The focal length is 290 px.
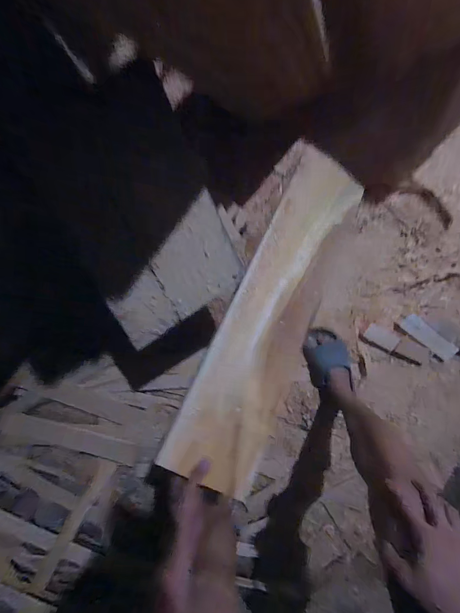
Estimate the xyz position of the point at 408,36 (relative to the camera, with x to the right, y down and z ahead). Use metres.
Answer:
(0.373, -0.565, 0.590)

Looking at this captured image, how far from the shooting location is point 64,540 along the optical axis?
889mm

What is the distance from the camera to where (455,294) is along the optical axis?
80.8cm

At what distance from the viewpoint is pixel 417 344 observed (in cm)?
86.0

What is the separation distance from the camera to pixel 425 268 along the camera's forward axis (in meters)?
0.801

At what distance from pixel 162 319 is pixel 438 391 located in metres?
0.910

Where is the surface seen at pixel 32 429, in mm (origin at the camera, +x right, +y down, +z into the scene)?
(-600, 373, 878)

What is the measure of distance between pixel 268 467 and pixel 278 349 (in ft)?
2.006

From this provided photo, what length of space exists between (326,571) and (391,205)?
1.243 meters

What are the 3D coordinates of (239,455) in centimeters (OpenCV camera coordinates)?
(1.8, 28.1, 54.5)

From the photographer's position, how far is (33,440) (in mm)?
890

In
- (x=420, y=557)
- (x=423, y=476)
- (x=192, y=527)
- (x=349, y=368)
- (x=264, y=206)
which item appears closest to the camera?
(x=420, y=557)

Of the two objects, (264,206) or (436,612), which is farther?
(264,206)

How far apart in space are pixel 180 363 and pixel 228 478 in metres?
0.390

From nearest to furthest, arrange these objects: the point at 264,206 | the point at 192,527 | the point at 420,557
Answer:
the point at 420,557 < the point at 192,527 < the point at 264,206

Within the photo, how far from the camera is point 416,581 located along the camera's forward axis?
1.161ft

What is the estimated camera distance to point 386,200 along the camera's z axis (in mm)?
753

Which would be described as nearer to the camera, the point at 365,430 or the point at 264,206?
the point at 365,430

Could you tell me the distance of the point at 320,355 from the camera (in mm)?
856

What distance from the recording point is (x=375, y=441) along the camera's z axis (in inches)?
22.22

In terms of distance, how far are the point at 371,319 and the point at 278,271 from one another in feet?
1.316

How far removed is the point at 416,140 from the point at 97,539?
4.882ft

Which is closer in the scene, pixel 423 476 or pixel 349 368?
pixel 349 368
